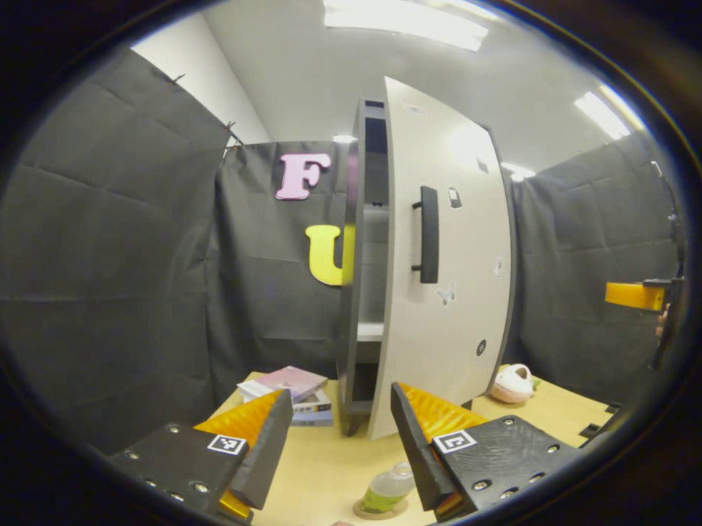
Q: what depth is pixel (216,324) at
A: 959 mm.
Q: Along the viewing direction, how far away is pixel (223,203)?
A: 1047 mm.
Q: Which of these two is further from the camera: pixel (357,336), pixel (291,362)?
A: Pixel (291,362).
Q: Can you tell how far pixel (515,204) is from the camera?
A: 1138 mm.
